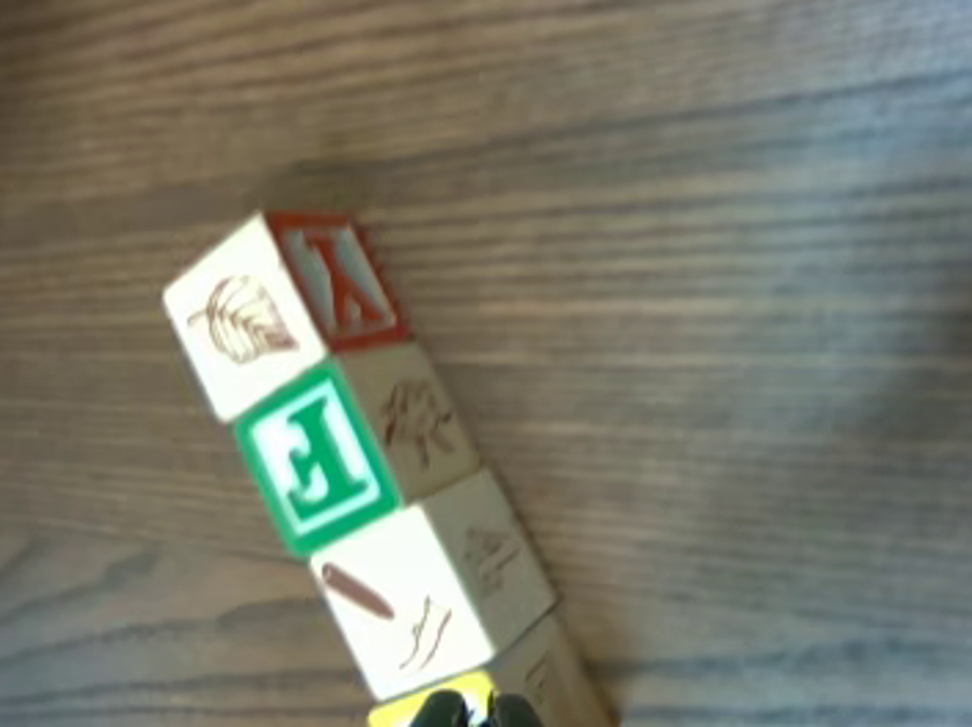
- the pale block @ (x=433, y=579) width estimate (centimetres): 3.9
